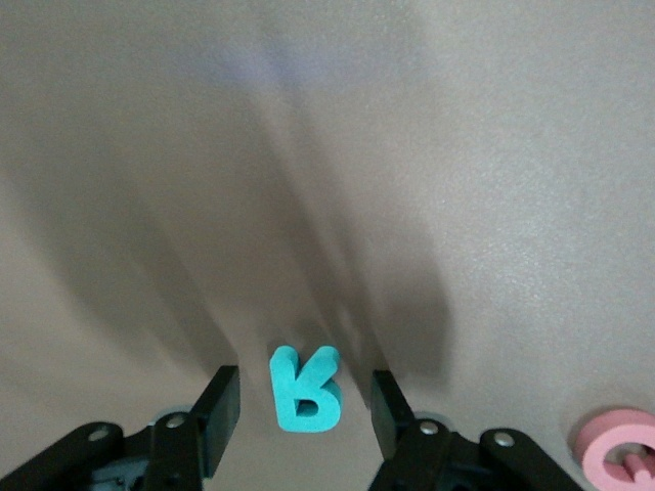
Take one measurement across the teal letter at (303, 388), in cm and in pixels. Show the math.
Physical size: about 2.5 cm
Edges: (272, 390), (338, 387)
Size in the image = sqrt((338 - 272)^2 + (390 - 387)^2) = 66 px
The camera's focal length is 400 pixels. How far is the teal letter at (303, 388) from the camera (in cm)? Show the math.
Distance = focal length * physical size / size in the image = 400 * 2.5 / 66 = 15.2 cm
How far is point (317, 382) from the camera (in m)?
0.147
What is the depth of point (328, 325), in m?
0.147
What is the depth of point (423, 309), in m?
0.141
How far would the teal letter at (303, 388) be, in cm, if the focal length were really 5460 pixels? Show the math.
Distance = focal length * physical size / size in the image = 5460 * 2.5 / 66 = 206.8 cm
